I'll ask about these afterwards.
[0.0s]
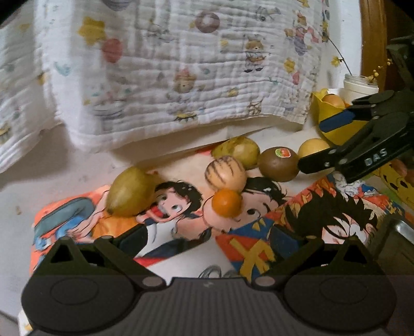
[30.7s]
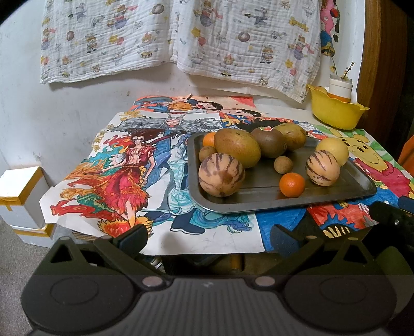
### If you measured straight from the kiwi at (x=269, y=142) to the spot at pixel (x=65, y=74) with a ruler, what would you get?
67.8 centimetres

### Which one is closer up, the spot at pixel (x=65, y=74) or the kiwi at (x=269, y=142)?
the kiwi at (x=269, y=142)

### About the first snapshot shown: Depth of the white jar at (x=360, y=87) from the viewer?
25.0 centimetres

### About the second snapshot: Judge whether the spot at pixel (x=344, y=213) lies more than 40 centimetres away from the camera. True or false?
false

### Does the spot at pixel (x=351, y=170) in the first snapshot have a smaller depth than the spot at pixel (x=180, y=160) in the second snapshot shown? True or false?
true

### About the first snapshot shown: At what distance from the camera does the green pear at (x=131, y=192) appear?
20.9 centimetres

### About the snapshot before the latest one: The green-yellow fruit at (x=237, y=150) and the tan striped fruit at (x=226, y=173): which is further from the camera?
the green-yellow fruit

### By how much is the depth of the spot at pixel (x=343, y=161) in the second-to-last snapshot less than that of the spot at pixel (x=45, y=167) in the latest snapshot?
54.8 centimetres

